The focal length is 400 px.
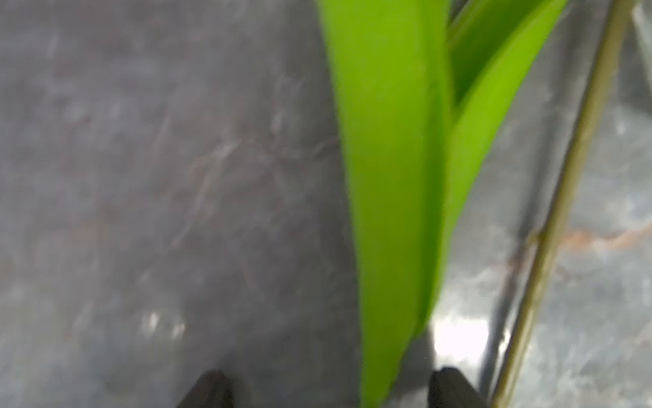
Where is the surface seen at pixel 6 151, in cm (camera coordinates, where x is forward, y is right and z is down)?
(8.4, -6.9, -1.1)

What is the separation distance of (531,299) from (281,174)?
69mm

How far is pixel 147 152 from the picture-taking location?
0.087 meters

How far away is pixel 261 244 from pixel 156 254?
2.4 cm

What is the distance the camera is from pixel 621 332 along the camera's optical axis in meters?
0.108

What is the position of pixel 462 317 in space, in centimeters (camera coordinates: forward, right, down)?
(10.3, 3.4, 2.6)

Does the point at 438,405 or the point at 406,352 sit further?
the point at 406,352

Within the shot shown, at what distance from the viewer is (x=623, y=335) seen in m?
0.108

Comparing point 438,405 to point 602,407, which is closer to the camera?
point 438,405

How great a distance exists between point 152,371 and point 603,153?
0.118 meters

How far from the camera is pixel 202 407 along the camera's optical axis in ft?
0.285

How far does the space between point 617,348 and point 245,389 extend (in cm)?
9.6

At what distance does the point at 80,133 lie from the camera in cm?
8.5

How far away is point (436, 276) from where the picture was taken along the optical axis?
9.3 cm

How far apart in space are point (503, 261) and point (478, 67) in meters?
0.045

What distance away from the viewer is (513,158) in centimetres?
9.4

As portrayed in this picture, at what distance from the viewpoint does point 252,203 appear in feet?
0.300

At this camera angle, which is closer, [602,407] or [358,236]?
[358,236]

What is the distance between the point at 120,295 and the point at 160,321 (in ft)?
0.036

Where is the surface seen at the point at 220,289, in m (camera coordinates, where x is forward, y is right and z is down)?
(0.096, -0.025, 0.018)

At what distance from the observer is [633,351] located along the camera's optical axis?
109 millimetres
